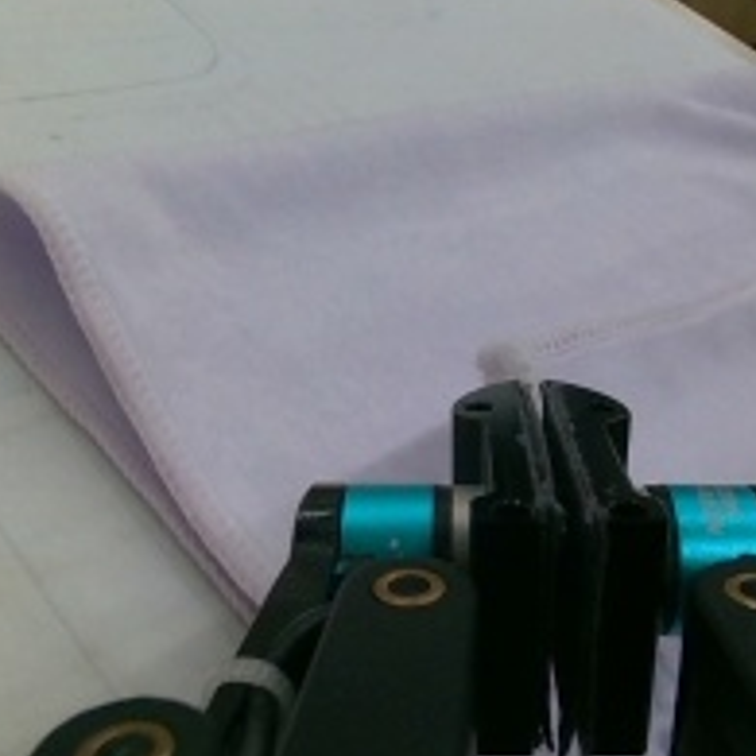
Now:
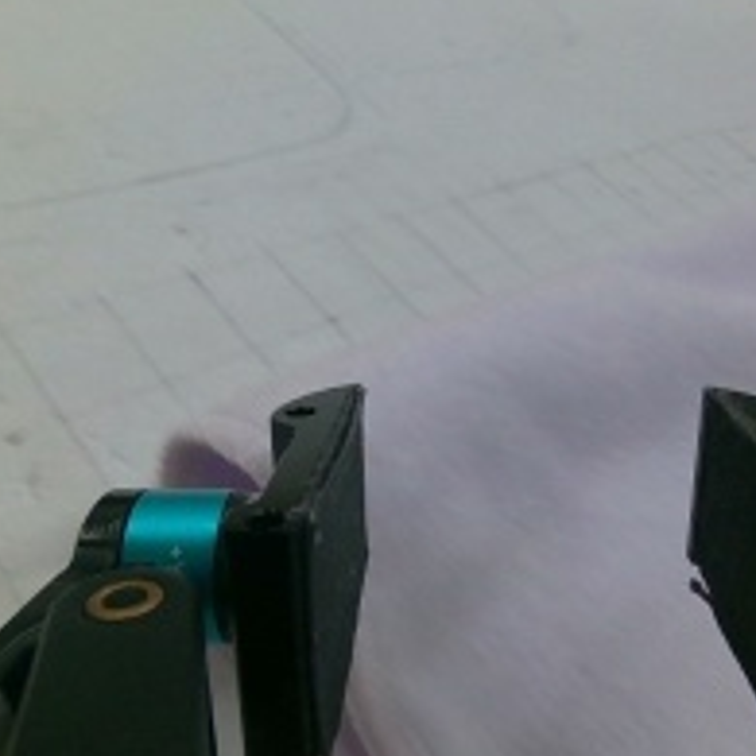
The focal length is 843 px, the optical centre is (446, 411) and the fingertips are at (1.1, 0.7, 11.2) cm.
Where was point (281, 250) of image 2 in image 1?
[147, 155]
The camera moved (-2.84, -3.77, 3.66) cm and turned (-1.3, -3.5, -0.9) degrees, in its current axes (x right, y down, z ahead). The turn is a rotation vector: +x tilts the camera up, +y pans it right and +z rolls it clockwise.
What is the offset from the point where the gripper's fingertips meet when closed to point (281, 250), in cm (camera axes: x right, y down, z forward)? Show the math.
In image 1: (147, 155)
Lens distortion: small
With the camera's turn undone = (147, 155) rotated by (1.3, 3.5, 0.9) degrees = (206, 135)
Disparity in y = 135 - 250 = -115 px
Pixels from centre = 135 - 411 = -276 px
Depth = (focal length * move down - pixels from centre * move ahead) / disparity = (843 * (-3.77) - (-276) * 3.66) / (-115) = (-3178.11 - (-1010.16)) / (-115) = -2167.95 / (-115) = 18.9 cm
Right of the camera = (x - centre x) * depth / focal length = (281 - 446) * 18.9 / 843 = -3.7 cm
Down from the camera = (y - centre y) * depth / focal length = (250 - 411) * 18.9 / 843 = -3.6 cm
Offset = (right, down, depth) - fingertips = (-3.7, -3.6, 18.9) - (1.1, 0.7, 11.2) = (-4.8, -4.3, 7.7) cm
Between the fingers? no
